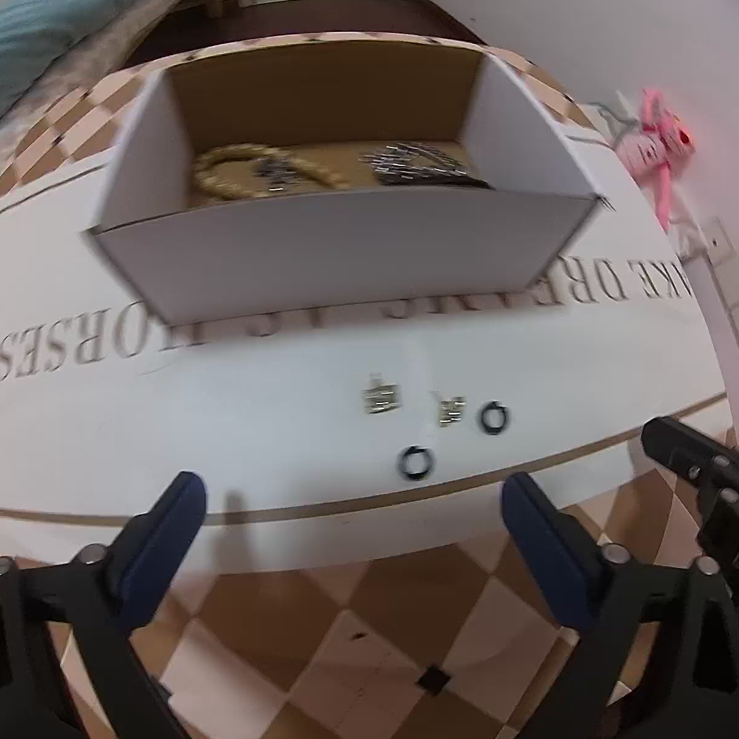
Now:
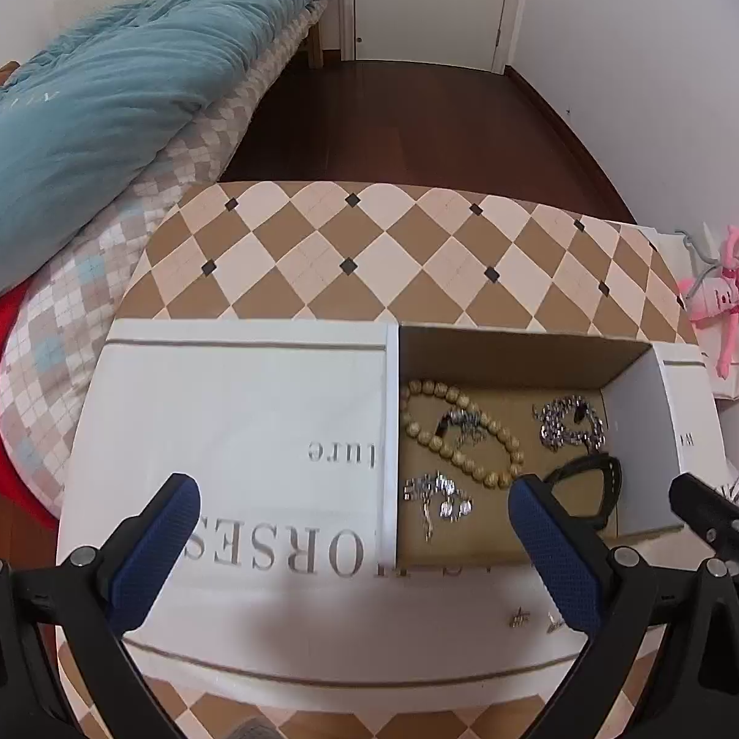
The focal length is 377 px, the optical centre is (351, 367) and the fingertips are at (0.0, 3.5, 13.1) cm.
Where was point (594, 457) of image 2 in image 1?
[447, 178]
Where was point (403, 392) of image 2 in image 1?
[205, 158]
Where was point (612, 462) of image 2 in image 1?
[475, 182]
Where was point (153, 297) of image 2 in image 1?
[11, 178]
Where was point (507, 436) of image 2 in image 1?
[325, 173]
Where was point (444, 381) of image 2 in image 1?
[249, 142]
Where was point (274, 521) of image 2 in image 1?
[69, 315]
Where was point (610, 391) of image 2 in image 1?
[467, 135]
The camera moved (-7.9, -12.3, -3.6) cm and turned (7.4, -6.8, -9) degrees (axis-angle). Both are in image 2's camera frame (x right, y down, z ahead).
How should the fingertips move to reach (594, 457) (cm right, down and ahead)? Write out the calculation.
Same point in image 1: (447, 178)
Lens distortion: too large to triangulate
Depth by eye ≈ 21.1 cm
Right of the camera ≈ 16.4 cm
Down from the camera ≈ 6.1 cm
Offset = (right, down, depth) − fingertips = (16.4, 6.1, 21.1) − (0.0, 3.5, 13.1) = (16.4, 2.6, 8.0) cm
Would closing now pinch that exact spot? no
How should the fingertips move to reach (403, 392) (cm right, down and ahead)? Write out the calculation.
Same point in image 1: (205, 158)
Lens distortion: too large to triangulate
Depth by eye ≈ 24.3 cm
Right of the camera = (x − centre x) × depth / focal length = (403 − 351) × 24.3 / 377 = 3.4 cm
Down from the camera = (y − centre y) × depth / focal length = (392 − 367) × 24.3 / 377 = 1.6 cm
Offset = (right, down, depth) − fingertips = (3.4, 1.6, 24.3) − (0.0, 3.5, 13.1) = (3.4, -1.9, 11.2) cm
Would closing now pinch that exact spot? no
